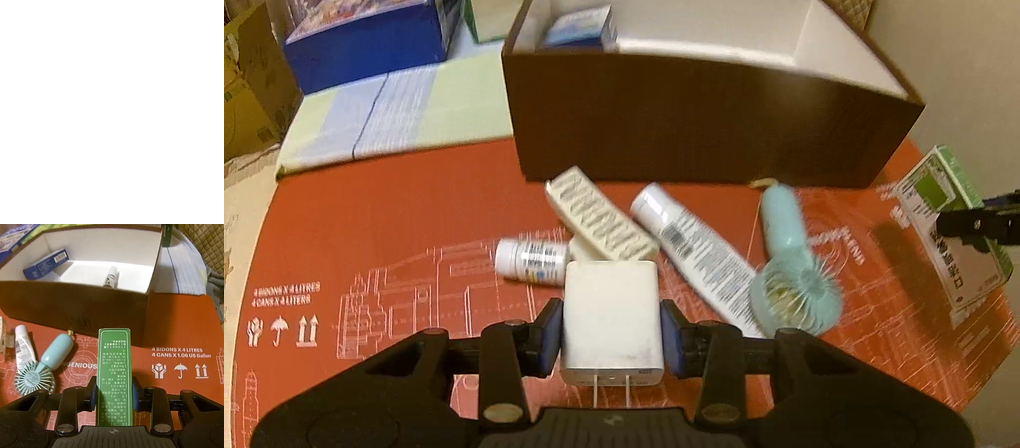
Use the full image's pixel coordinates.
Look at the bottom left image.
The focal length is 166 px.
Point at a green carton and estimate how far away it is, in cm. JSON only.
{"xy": [114, 376], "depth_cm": 12.2}
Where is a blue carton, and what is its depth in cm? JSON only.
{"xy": [46, 265], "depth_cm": 35.4}
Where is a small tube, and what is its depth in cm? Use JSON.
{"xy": [112, 277], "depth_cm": 34.3}
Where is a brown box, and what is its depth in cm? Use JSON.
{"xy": [70, 303], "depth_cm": 22.7}
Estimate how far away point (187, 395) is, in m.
0.082
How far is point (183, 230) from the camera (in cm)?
50.9
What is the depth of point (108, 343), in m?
0.135
